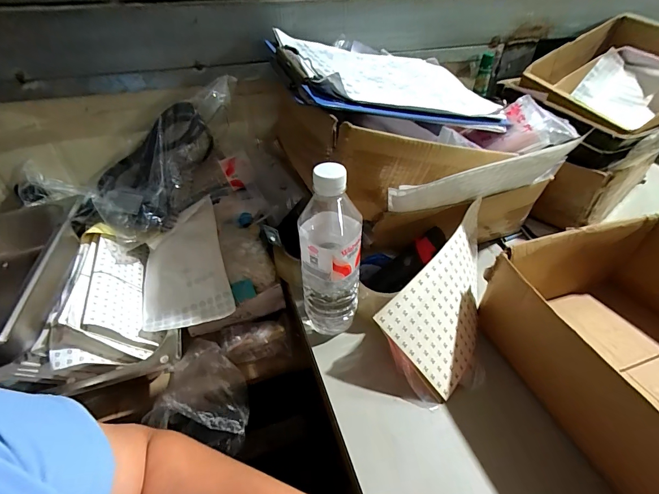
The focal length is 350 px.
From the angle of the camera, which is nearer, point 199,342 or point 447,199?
point 447,199

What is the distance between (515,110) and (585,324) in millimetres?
311

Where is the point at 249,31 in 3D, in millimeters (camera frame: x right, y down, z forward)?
(-124, -333, 538)

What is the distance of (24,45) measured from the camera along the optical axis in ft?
1.561

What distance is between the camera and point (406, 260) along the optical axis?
1.536 ft

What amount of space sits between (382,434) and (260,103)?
1.693 feet

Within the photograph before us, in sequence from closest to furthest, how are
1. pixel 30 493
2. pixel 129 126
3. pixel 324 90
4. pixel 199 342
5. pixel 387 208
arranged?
pixel 30 493
pixel 324 90
pixel 387 208
pixel 199 342
pixel 129 126

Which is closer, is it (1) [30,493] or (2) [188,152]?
(1) [30,493]

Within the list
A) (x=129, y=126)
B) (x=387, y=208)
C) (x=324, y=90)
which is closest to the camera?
(x=324, y=90)

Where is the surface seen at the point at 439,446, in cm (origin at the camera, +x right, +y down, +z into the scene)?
(11.3, 20.3, 35.4)

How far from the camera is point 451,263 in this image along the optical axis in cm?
40.8

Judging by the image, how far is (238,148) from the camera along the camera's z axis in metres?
0.604

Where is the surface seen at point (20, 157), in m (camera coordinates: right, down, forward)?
(-0.486, -0.140, 0.546)

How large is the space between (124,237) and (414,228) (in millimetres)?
429

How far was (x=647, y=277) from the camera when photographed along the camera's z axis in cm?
46.6

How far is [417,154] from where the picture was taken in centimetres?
40.3

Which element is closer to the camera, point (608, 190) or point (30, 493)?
point (30, 493)

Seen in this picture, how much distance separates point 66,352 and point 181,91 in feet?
1.300

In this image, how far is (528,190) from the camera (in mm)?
516

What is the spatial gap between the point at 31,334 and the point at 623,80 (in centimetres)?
104.4

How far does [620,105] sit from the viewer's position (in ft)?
2.202

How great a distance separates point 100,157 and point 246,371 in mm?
428

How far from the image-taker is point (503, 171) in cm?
42.4
